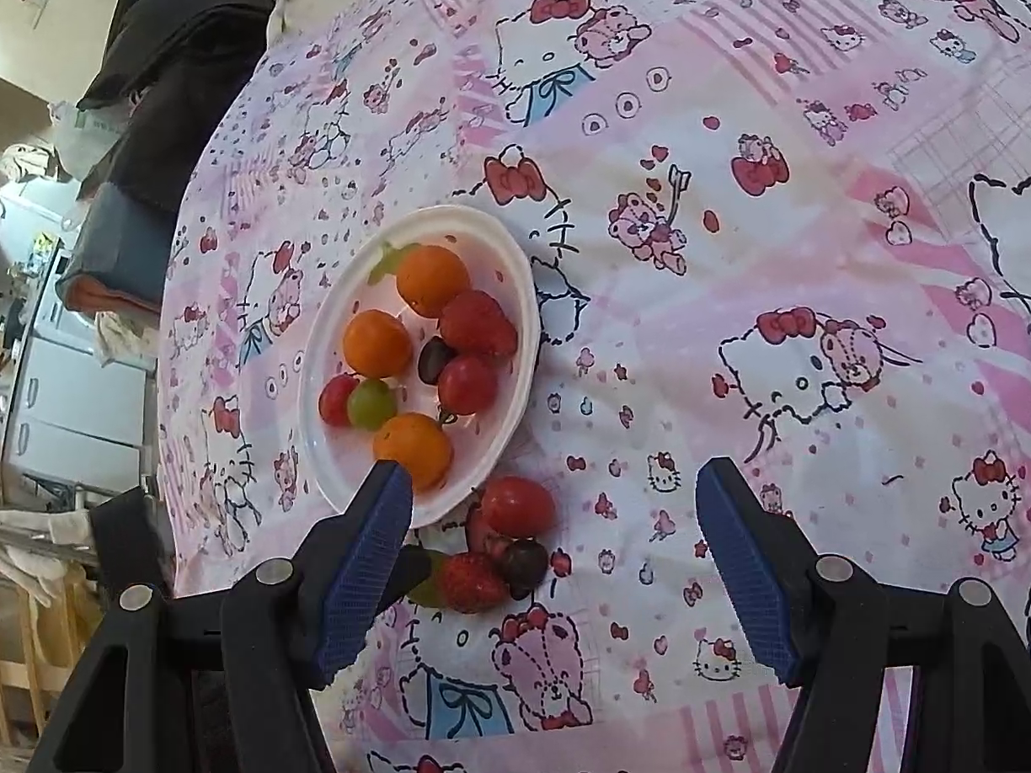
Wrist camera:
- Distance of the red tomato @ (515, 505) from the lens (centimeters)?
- 22 centimetres
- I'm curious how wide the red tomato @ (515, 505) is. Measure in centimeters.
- 3 centimetres
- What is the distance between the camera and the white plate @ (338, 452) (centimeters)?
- 31 centimetres
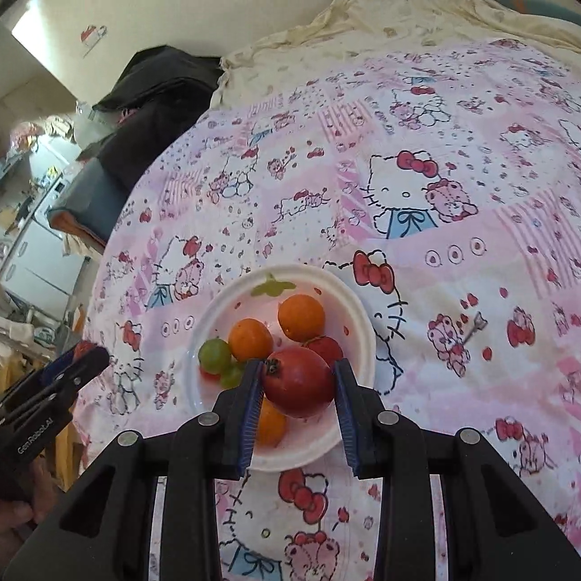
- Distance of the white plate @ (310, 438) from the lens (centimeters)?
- 21 centimetres
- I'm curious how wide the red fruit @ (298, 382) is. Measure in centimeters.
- 3 centimetres
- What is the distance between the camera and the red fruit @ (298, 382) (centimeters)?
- 10 centimetres
